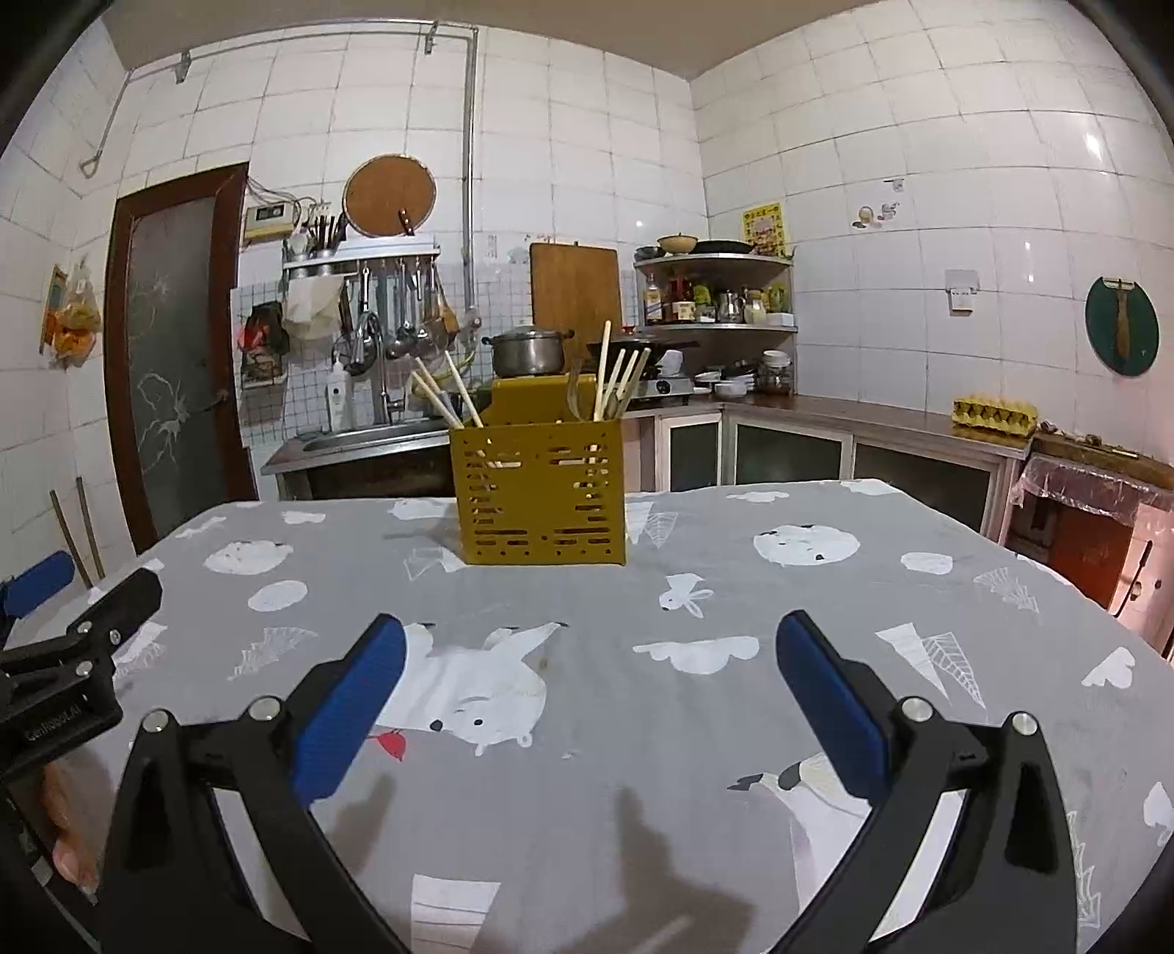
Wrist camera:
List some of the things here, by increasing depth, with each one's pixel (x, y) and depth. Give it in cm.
- yellow utensil holder: [534, 494]; 39.6 cm
- round wooden cutting board: [375, 194]; 132.9 cm
- metal ladle: [365, 346]; 139.6 cm
- white plastic bottle: [339, 387]; 140.6 cm
- metal cooking pot: [524, 350]; 142.3 cm
- metal ladle: [403, 343]; 145.8 cm
- metal ladle: [422, 312]; 152.9 cm
- gas stove: [656, 388]; 155.9 cm
- black frying pan: [622, 345]; 157.1 cm
- rectangular wooden cutting board: [576, 288]; 184.3 cm

